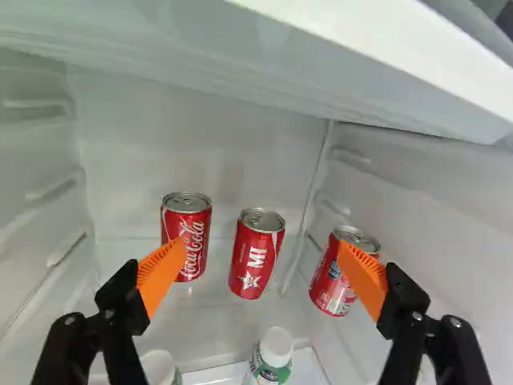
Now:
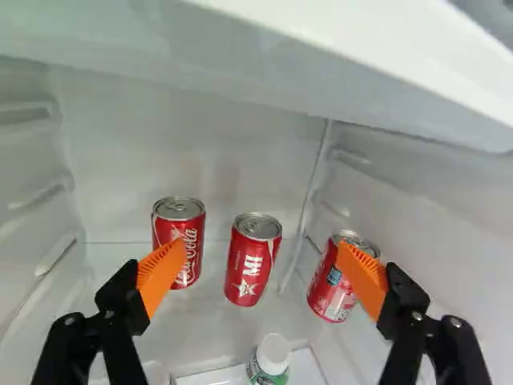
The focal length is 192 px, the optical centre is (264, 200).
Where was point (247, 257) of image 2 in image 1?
[251, 248]
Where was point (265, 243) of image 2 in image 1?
[269, 235]
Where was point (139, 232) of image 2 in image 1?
[147, 228]
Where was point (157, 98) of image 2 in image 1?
[167, 98]
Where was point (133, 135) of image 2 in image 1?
[143, 134]
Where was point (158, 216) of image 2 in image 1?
[167, 209]
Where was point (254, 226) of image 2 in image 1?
[258, 220]
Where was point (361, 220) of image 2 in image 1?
[362, 217]
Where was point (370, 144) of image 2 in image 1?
[371, 144]
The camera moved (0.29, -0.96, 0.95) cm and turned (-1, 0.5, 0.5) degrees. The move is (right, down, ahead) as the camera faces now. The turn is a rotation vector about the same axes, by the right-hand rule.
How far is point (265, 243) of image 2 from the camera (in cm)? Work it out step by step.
In image 1: (269, 235)
Lens distortion: small
Without the rotation = (269, 235) rotated by (1, -0.5, -0.5) degrees = (268, 232)
Disparity in y = 232 - 243 = -11 px
Pixels from centre = 232 - 200 = 32 px
Depth = (focal length · move down - pixels from centre · move ahead) / disparity = (192 · (-0.96) - 32 · 0.95) / (-11) = (-184.32 - 30.4) / (-11) = -214.72 / (-11) = 19.5 cm
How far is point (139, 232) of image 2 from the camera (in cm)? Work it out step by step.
In image 1: (147, 228)
Lens distortion: small
Without the rotation = (147, 228) rotated by (1, -0.5, -0.5) degrees = (145, 226)
Disparity in x = 145 - 139 = 6 px, too small to triangulate
Depth by eye ≈ 30.4 cm
